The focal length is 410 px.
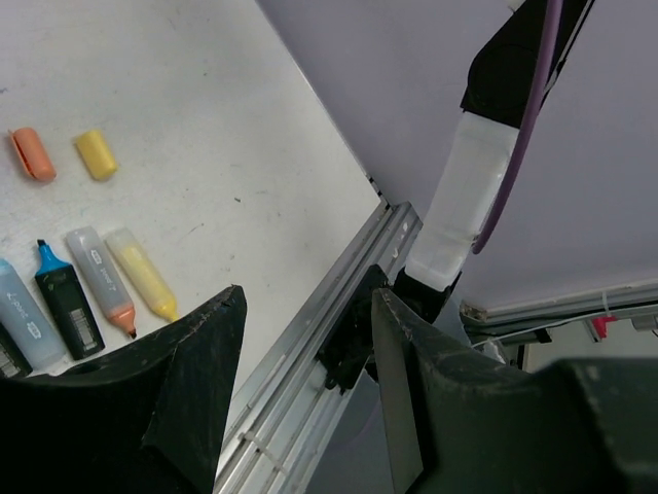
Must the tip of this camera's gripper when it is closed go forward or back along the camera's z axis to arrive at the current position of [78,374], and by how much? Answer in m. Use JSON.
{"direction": "back", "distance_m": 0.079}

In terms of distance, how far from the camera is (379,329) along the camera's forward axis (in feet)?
0.385

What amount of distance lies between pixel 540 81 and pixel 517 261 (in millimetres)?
490

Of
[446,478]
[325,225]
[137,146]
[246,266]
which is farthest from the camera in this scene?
[325,225]

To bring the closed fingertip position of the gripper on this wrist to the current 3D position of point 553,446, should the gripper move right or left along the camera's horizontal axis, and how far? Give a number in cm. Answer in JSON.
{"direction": "right", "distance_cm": 2.6}

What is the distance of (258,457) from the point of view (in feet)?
1.348

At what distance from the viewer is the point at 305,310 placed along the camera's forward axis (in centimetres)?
51.3

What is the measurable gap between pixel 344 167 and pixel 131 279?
403mm

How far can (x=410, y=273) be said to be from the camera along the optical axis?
0.470 meters

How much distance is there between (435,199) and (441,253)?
0.061 meters

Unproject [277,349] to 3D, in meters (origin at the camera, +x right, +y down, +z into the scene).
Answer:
(-0.051, 0.113, 0.464)

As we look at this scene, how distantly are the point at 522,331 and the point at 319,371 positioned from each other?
475 millimetres

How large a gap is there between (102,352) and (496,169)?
0.384 m

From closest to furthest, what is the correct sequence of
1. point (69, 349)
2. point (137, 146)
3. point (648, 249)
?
point (69, 349) < point (137, 146) < point (648, 249)

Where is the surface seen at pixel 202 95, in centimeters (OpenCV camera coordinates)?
(-14.5, -18.9, 48.7)

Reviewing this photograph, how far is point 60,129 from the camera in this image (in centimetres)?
35.7

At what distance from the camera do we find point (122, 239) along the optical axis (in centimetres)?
36.0

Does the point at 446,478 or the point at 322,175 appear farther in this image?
the point at 322,175

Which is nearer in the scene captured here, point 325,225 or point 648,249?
point 325,225

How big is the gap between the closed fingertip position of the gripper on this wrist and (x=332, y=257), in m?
0.430

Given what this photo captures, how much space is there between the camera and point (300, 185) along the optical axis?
57.2cm

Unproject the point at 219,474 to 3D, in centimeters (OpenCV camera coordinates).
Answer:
(-9.7, 21.3, 38.0)

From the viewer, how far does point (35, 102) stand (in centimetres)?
34.8

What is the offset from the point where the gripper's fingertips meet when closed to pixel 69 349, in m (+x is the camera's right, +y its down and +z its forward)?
(-0.191, 0.060, 0.163)

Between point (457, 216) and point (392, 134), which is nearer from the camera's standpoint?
point (457, 216)

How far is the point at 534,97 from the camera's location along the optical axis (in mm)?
318

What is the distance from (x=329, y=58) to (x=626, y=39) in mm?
411
